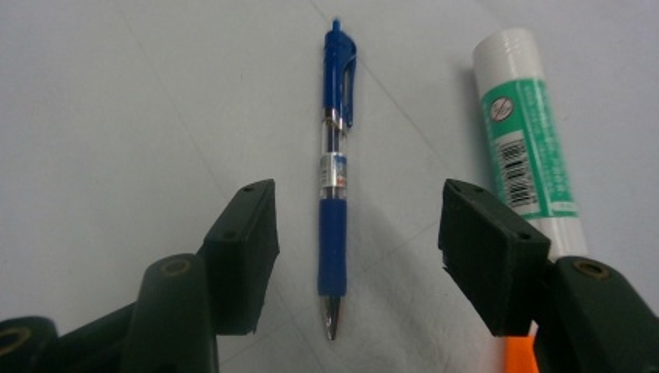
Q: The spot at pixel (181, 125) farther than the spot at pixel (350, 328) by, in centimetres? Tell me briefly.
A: I'd say 3.0 cm.
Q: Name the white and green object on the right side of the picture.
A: A glue stick
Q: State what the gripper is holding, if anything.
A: The gripper is open and isn't holding anything.
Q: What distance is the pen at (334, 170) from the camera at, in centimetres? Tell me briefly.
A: 14.6 cm, roughly.
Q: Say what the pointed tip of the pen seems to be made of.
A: Silver-coloured metal
